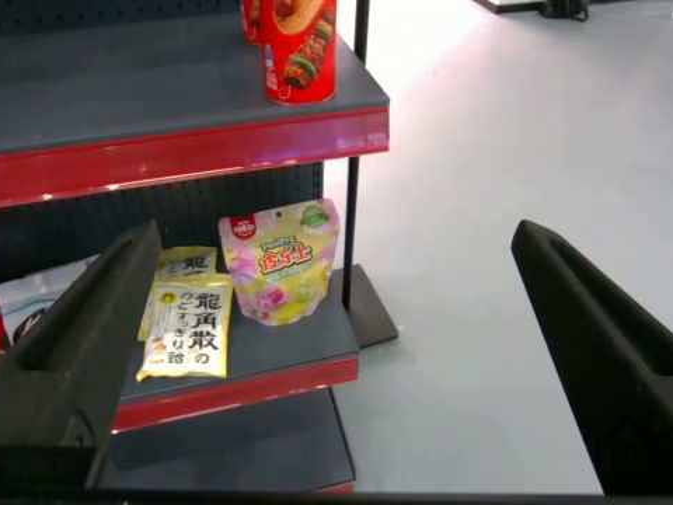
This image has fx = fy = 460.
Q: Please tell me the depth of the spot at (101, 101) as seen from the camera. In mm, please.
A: 411 millimeters
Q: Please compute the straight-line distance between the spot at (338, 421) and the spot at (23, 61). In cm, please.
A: 91.9 centimeters
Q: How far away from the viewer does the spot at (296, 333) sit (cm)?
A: 74.7 centimeters
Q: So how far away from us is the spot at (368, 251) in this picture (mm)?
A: 1607 millimeters
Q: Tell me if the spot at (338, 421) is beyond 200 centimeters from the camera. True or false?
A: False
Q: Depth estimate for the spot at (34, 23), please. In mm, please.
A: 546 millimeters
